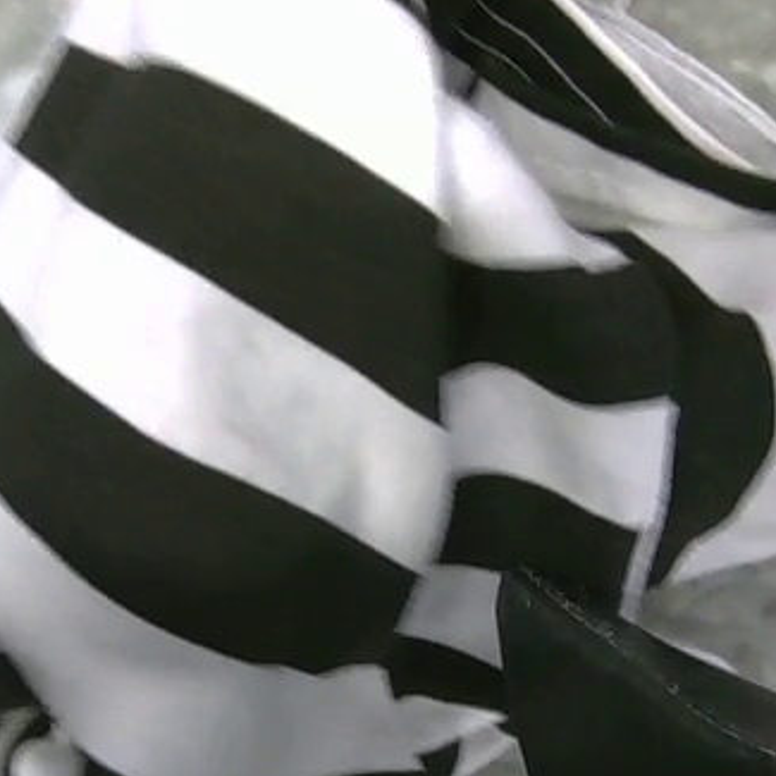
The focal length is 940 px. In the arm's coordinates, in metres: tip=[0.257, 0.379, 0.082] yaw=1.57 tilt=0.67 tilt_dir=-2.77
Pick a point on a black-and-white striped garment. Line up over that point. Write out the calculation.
Black-and-white striped garment: at (266, 366)
Spot straight below the gripper: (226, 586)
Error right in the picture ≈ 0.014 m
Error up in the picture ≈ 0.039 m
Picture right, in the arm's axes = (cos(yaw), sin(yaw)) = (cos(1.57), sin(1.57)) = (0.001, 1.000)
Picture up, in the arm's axes = (-sin(yaw), cos(yaw)) = (-1.000, 0.001)
Move = error right × picture right + error up × picture up = 0.014 × (0.001, 1.000) + 0.039 × (-1.000, 0.001) = (-0.039, 0.014) m
Goal = tip + move = (0.257, 0.379) + (-0.039, 0.014) = (0.218, 0.393) m
Distance to move = √((-0.039)² + 0.014²) = 0.041 m
Lined up to begin with (within 0.02 m)? 0.041 ≥ 0.02, so no
